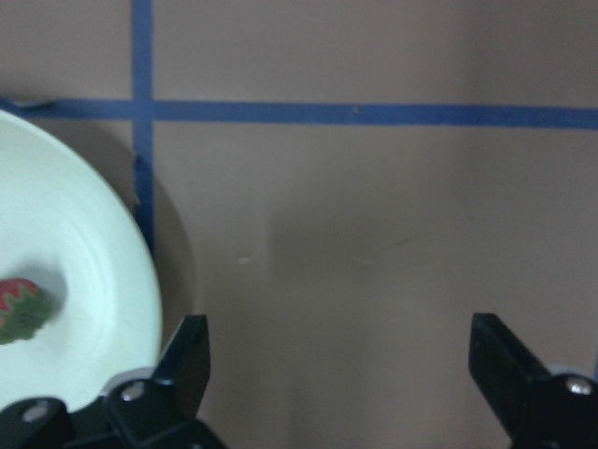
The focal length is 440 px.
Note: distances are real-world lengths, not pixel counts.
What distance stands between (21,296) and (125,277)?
55mm

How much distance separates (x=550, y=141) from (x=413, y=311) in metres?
0.104

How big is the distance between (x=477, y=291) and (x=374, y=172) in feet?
0.260

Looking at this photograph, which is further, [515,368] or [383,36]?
[383,36]

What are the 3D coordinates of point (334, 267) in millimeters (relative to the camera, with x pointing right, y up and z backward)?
(14, -22, -218)

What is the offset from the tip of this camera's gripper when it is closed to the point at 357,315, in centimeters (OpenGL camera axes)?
(1.4, -0.9, -6.3)

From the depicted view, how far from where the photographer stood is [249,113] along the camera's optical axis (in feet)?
0.672

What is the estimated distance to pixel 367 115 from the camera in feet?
0.667

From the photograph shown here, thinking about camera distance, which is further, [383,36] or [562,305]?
[562,305]

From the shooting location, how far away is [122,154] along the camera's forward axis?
211mm

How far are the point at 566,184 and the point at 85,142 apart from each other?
0.757 ft

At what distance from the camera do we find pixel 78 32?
0.658 feet

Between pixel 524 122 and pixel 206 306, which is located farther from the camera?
pixel 206 306

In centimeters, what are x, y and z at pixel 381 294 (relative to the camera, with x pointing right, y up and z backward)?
(3.8, -3.6, -22.0)

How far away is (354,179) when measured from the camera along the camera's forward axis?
20.9 cm

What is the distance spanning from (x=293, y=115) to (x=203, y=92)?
0.143ft

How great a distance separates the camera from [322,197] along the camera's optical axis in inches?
8.33

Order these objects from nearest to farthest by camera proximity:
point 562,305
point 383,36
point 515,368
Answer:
1. point 515,368
2. point 383,36
3. point 562,305

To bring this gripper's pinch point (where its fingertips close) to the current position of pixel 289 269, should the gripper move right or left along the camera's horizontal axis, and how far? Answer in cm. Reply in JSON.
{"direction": "left", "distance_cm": 2.0}

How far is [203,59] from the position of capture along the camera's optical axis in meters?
0.201

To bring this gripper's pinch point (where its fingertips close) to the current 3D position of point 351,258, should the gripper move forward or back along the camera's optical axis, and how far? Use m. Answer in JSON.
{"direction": "forward", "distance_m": 0.058}

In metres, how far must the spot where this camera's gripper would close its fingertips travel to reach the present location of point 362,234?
0.066

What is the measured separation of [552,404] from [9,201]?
23.5 cm

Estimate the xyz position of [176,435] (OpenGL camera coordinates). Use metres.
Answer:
(-0.023, -0.038, -0.078)

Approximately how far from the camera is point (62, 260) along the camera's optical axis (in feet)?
0.704

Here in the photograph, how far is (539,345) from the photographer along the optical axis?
0.729 ft

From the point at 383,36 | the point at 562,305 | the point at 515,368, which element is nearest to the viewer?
the point at 515,368
